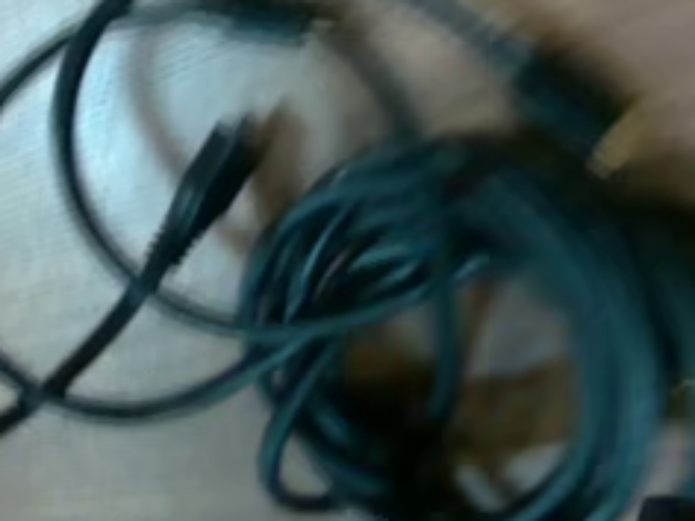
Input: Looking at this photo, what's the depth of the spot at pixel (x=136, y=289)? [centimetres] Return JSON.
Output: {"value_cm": 25.8}
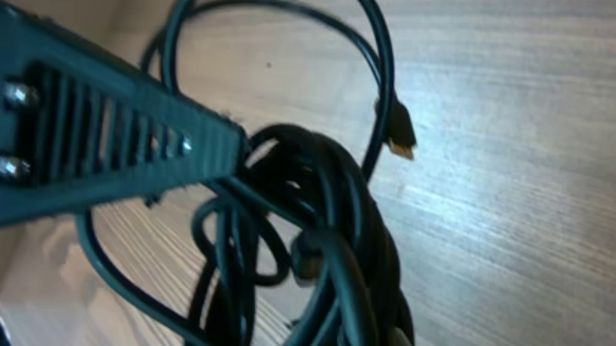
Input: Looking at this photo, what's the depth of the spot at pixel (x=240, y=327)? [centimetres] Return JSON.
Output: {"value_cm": 16.4}
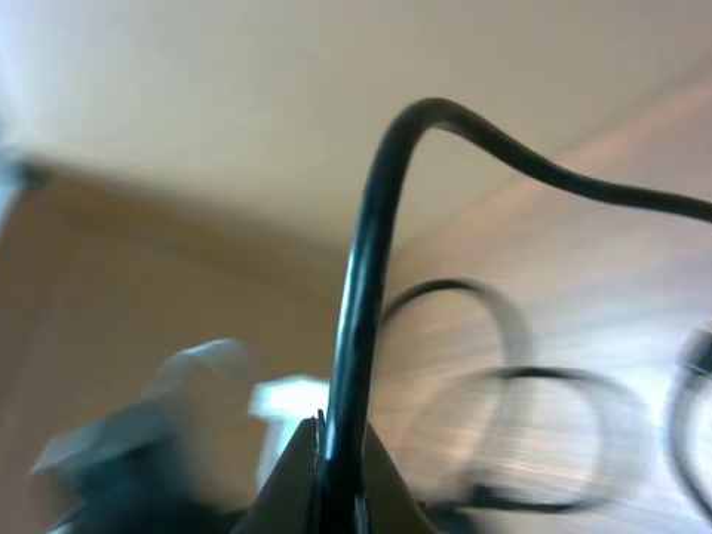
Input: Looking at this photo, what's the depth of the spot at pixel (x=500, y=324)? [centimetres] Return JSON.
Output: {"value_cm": 62.3}
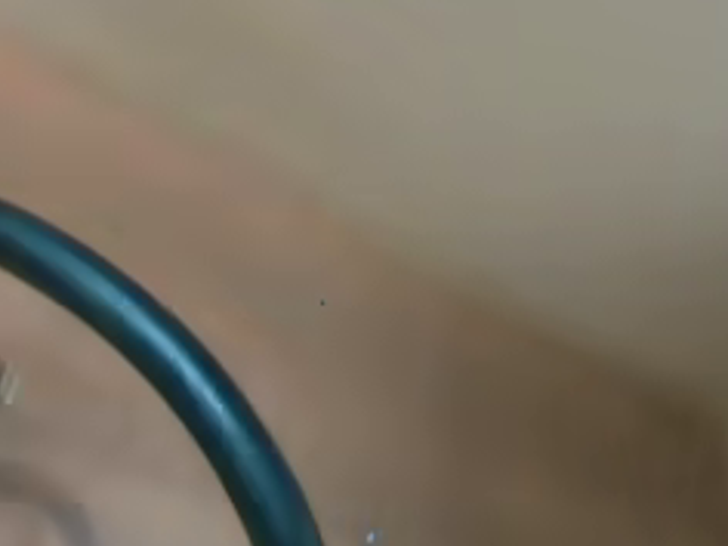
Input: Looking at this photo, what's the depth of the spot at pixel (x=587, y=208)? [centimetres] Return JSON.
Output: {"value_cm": 72.6}
